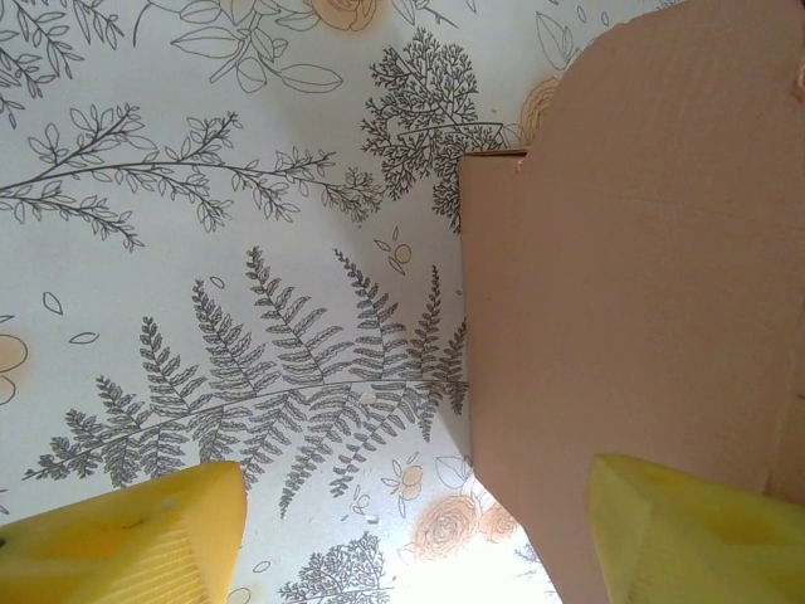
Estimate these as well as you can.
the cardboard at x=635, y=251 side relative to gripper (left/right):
right
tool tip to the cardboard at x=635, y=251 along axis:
3.9 cm
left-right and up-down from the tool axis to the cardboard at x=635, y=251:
5.2 cm right, 3.3 cm up
